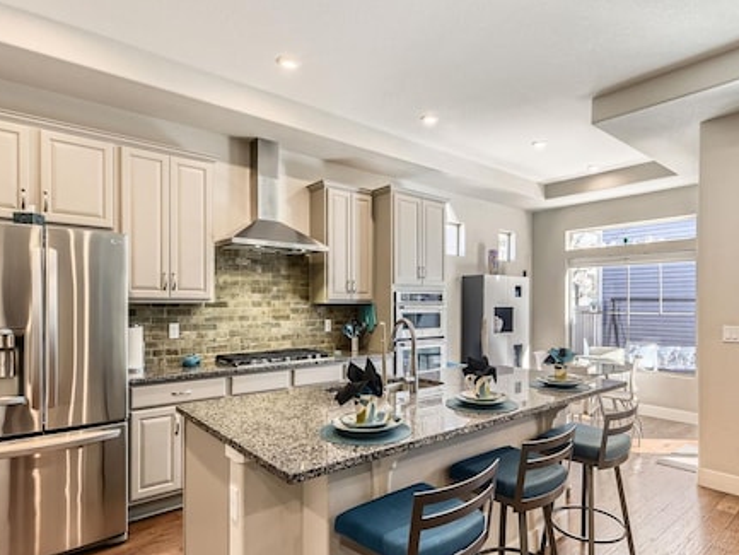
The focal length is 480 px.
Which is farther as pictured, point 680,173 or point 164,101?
point 680,173

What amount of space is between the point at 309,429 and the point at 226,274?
2594 mm

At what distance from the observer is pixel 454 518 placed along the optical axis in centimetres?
138

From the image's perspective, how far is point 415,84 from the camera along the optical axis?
3.58m

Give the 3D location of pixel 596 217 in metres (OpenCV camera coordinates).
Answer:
(3.05, -0.78, 6.30)

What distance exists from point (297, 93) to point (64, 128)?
1519 millimetres

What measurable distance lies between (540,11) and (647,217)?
409 centimetres

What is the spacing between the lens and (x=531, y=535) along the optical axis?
254cm

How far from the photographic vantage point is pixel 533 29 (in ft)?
9.32

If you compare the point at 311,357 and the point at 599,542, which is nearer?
the point at 599,542

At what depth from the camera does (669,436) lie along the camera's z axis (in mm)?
4760

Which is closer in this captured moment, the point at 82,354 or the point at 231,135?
the point at 82,354

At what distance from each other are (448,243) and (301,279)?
6.85 feet

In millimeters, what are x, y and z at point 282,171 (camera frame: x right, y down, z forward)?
(-751, -926, 4496)

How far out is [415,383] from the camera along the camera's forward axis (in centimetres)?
244

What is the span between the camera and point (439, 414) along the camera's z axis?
2.04 m

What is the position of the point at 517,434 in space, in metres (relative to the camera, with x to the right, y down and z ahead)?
(0.82, 0.86, 2.53)

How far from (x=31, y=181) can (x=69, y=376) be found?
47.8 inches

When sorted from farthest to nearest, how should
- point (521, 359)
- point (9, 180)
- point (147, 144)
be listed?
point (521, 359) → point (147, 144) → point (9, 180)

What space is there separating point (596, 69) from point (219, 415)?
3166 millimetres

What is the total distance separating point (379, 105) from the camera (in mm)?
3941

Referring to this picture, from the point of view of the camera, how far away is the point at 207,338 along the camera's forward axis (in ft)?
13.2

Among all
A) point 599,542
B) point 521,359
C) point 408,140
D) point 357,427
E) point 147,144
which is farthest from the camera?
point 521,359
